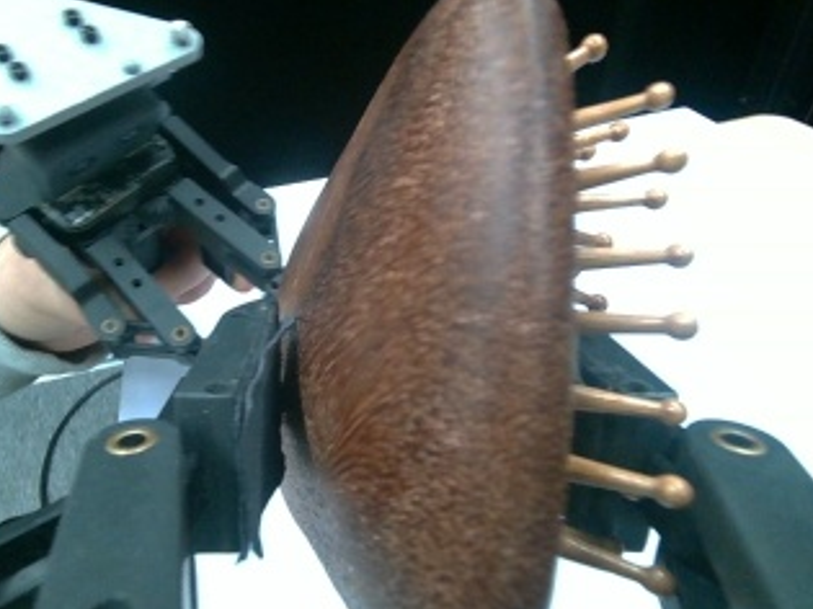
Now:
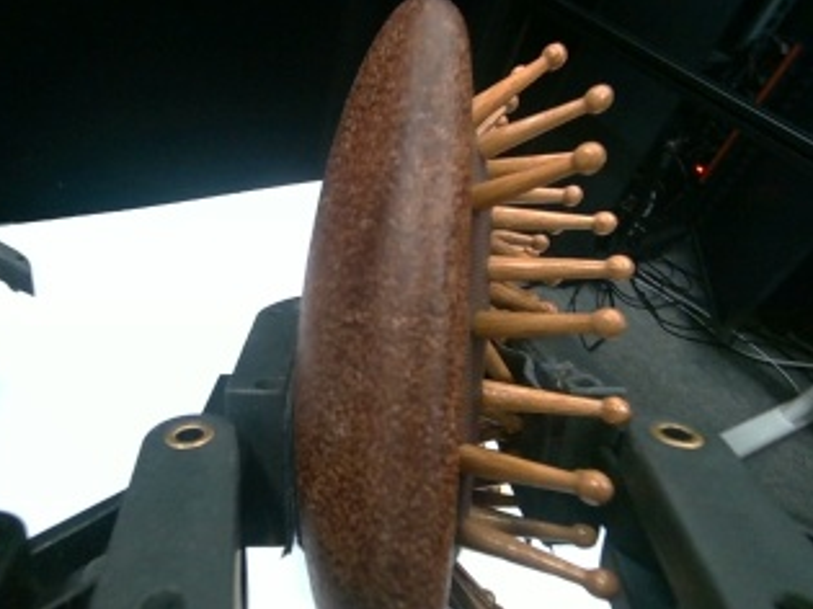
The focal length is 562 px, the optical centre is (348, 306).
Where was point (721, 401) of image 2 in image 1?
out of view
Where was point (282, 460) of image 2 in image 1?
on the gripper
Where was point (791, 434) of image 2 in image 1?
out of view
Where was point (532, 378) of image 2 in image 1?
on the gripper
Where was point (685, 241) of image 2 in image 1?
out of view
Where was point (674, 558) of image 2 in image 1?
on the gripper
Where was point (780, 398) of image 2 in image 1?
out of view
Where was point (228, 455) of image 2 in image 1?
on the gripper
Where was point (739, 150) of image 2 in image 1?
out of view
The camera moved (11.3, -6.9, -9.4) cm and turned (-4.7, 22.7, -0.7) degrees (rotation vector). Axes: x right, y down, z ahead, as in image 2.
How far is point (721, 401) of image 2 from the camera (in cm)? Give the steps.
Same point in image 1: out of view, so can't triangulate
Depth by eye ≈ 156.6 cm
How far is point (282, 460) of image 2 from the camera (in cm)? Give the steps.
Same point in image 1: it moves with the camera, so can't triangulate
Depth by eye ≈ 7.4 cm
